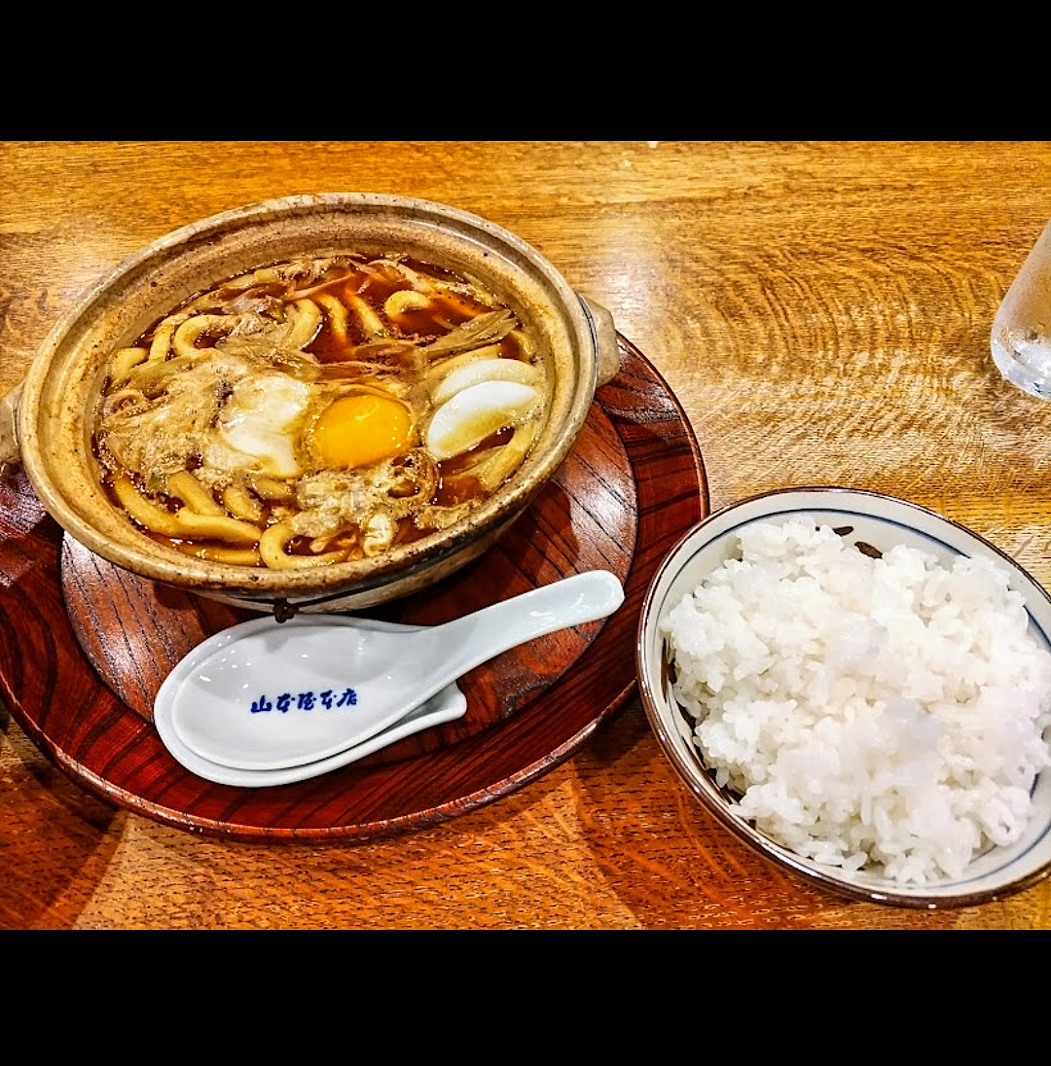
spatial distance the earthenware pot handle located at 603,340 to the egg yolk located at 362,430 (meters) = 0.097
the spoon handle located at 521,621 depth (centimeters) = 48.3
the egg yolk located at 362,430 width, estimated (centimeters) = 3.8
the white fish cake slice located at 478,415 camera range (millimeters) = 513
